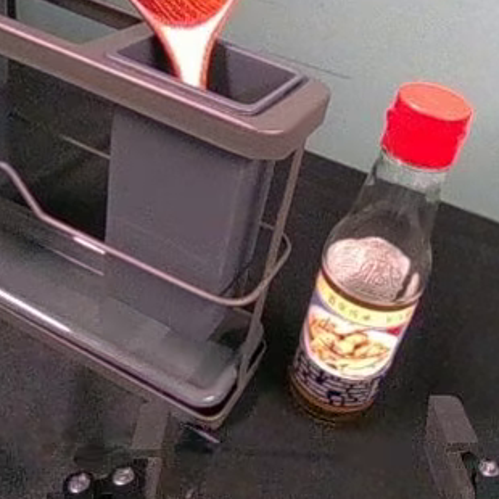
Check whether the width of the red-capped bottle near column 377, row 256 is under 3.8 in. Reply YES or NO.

YES

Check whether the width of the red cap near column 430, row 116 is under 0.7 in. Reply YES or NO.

NO

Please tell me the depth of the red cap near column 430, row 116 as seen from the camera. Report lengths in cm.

22.9 cm

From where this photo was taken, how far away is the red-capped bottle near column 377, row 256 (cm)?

26.3 cm

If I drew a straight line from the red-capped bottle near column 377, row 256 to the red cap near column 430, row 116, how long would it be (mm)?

65 mm

